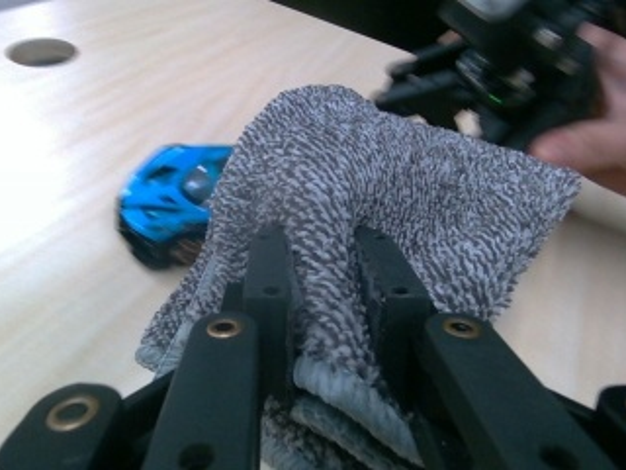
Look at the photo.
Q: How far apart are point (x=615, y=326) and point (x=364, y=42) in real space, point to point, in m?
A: 0.33 m
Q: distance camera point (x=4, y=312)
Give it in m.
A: 0.17 m
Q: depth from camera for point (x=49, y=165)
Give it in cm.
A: 23 cm
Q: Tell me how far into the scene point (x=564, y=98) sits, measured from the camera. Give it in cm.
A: 20 cm
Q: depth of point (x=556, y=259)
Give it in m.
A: 0.26 m
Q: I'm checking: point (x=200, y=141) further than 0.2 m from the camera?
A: yes
